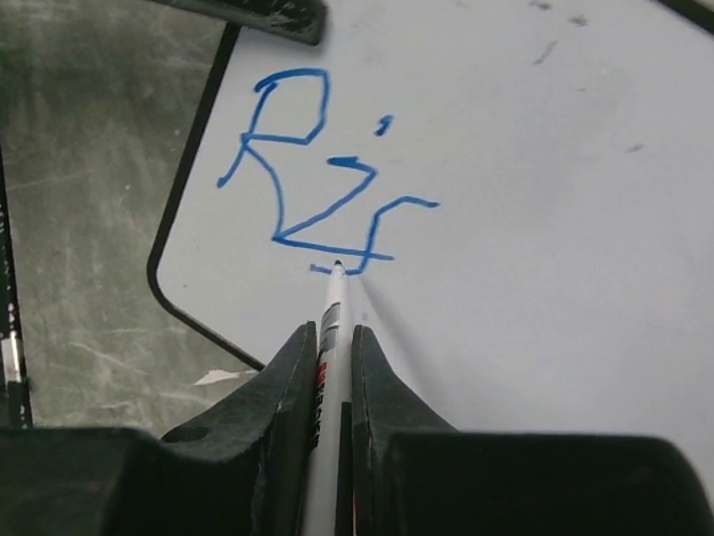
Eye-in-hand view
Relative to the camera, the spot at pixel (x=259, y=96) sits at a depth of 19.2 cm.
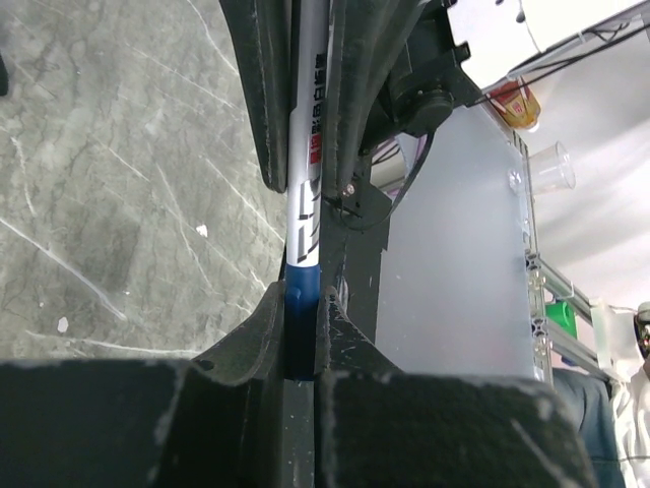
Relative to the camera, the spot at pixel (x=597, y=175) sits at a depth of 104.8 cm.
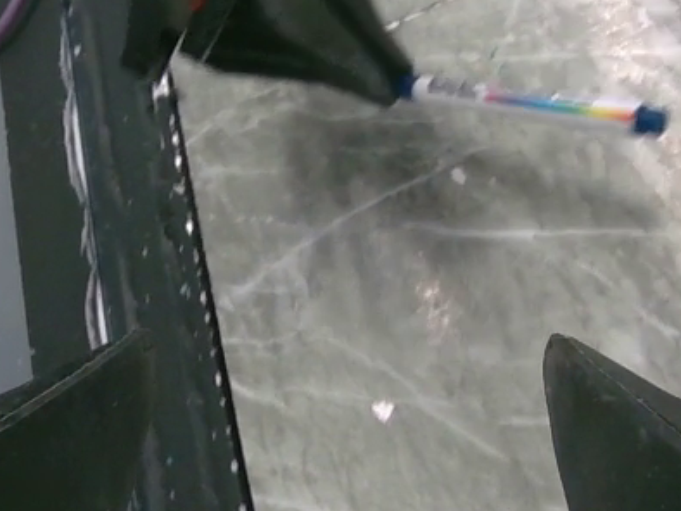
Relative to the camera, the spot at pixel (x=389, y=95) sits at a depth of 27.6 cm.
